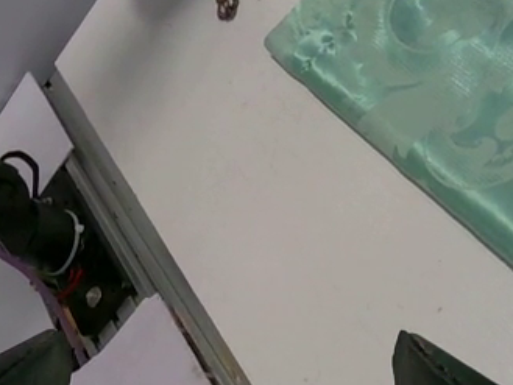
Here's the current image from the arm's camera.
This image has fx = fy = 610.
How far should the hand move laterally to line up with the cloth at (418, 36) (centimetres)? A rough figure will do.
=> Looks like 12 cm to the right.
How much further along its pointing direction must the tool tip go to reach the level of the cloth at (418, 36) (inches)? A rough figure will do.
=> It's 12 in.
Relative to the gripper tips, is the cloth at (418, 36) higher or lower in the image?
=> In the image, the cloth at (418, 36) appears higher than the gripper tips.
